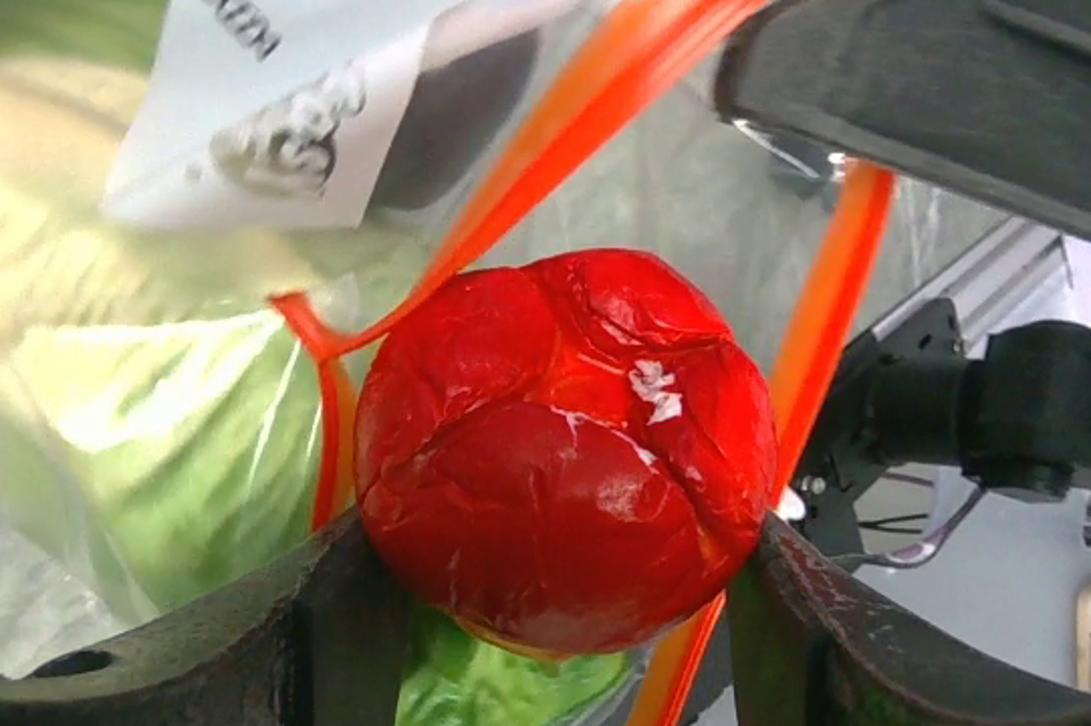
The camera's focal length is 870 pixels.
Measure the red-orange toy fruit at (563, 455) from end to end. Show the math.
Physical size ≈ 5.6 cm
Edges: (357, 485), (773, 426)
Size in the image = sqrt((773 - 357)^2 + (485 - 426)^2) = 420 px
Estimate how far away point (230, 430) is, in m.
0.15
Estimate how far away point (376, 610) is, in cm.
11.6
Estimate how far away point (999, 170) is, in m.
0.13
